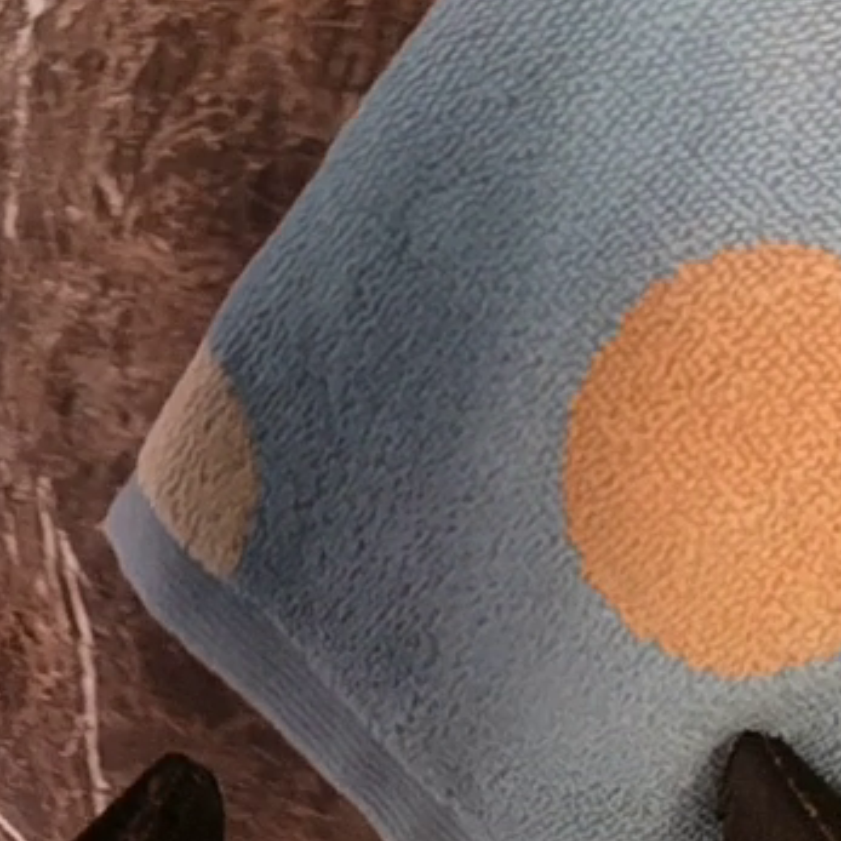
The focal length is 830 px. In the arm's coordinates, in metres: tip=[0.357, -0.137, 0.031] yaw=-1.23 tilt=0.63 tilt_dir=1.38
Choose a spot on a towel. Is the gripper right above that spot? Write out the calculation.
Towel: pixel (742, 340)
Spot straight below the gripper: (503, 766)
Offset right in the image ≈ 0.026 m
Offset up in the image ≈ 0.055 m
Image right, in the arm's axes = (cos(yaw), sin(yaw)) = (cos(-1.23), sin(-1.23)) = (0.334, -0.942)
Image up, in the arm's axes = (-sin(yaw), cos(yaw)) = (0.942, 0.334)
Move = offset right · image right + offset up · image up = 0.026 · (0.334, -0.942) + 0.055 · (0.942, 0.334) = (0.060, -0.006) m
Goal = tip + move = (0.357, -0.137) + (0.060, -0.006) = (0.417, -0.143) m
Length of the move = √(0.060² + (-0.006)²) = 0.060 m
Lined up (within 0.02 m)? 0.060 ≥ 0.02, so no
